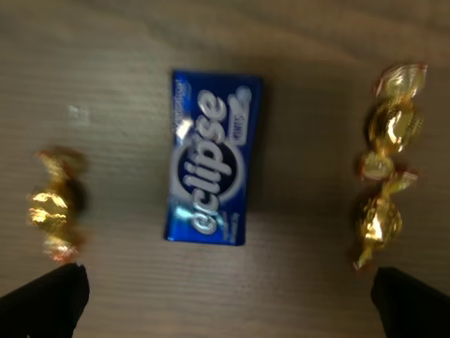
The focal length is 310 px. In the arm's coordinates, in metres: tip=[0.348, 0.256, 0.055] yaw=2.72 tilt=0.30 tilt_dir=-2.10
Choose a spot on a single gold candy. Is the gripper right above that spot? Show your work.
Single gold candy: at (55, 207)
Spot straight below the gripper: (232, 222)
Error right in the image ≈ -0.086 m
Error up in the image ≈ 0.001 m
Image right, in the arm's axes = (cos(yaw), sin(yaw)) = (cos(2.72), sin(2.72)) = (-0.912, 0.409)
Image up, in the arm's axes = (-sin(yaw), cos(yaw)) = (-0.409, -0.912)
Move = error right * image right + error up * image up = -0.086 * (-0.912, 0.409) + 0.001 * (-0.409, -0.912) = (0.078, -0.036) m
Goal = tip + move = (0.348, 0.256) + (0.078, -0.036) = (0.426, 0.220) m
Distance to move = sqrt(0.078^2 + (-0.036)^2) = 0.086 m
Lined up (within 0.02 m)? 0.086 >= 0.02, so no
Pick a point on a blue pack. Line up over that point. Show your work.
Blue pack: at (214, 169)
Spot straight below the gripper: (232, 222)
Error right in the image ≈ -0.007 m
Error up in the image ≈ 0.024 m
Image right, in the arm's axes = (cos(yaw), sin(yaw)) = (cos(2.72), sin(2.72)) = (-0.912, 0.409)
Image up, in the arm's axes = (-sin(yaw), cos(yaw)) = (-0.409, -0.912)
Move = error right * image right + error up * image up = -0.007 * (-0.912, 0.409) + 0.024 * (-0.409, -0.912) = (-0.003, -0.025) m
Goal = tip + move = (0.348, 0.256) + (-0.003, -0.025) = (0.345, 0.231) m
Distance to move = sqrt((-0.003)^2 + (-0.025)^2) = 0.025 m
Lined up before moving (within 0.02 m)? 0.025 >= 0.02, so no
